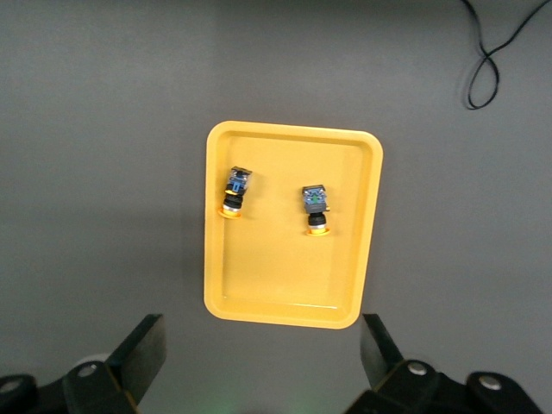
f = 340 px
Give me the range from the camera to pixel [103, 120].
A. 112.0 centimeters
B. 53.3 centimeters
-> B
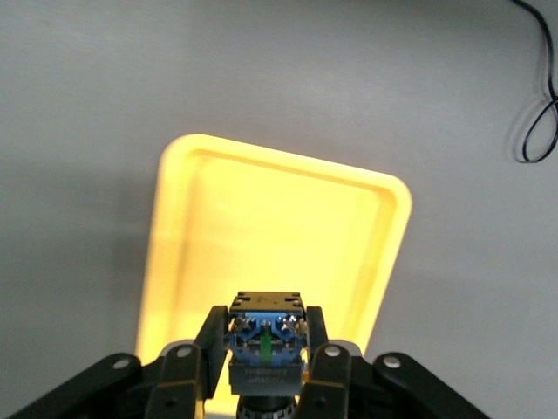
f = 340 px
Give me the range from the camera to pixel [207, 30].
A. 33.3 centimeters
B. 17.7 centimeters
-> A
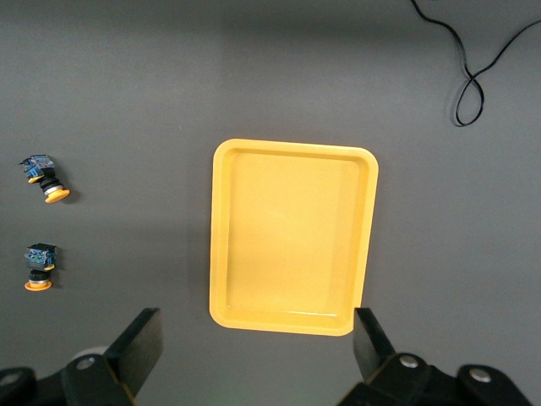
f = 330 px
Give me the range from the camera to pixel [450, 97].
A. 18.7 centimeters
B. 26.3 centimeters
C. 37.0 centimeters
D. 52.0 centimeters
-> D
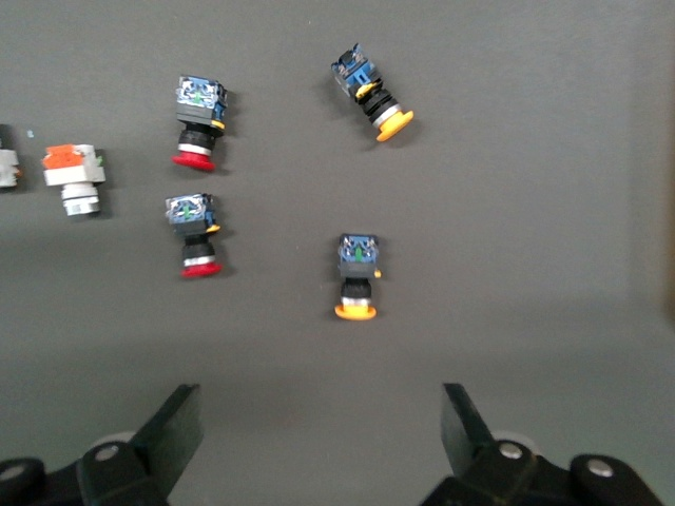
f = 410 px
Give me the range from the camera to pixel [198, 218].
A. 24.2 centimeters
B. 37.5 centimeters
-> B
